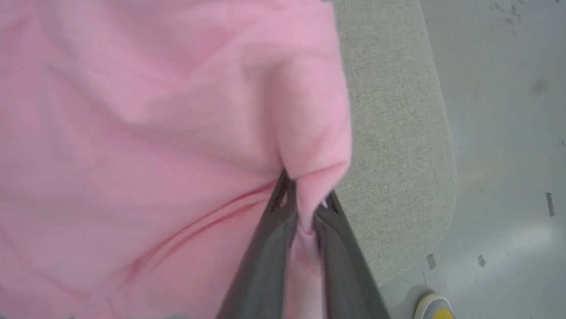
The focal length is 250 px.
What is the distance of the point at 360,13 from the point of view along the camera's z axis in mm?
194

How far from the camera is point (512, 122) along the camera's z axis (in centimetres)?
61.8

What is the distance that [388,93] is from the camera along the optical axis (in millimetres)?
189

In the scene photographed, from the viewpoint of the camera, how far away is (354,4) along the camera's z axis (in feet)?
0.636

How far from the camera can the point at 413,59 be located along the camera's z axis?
0.200 metres
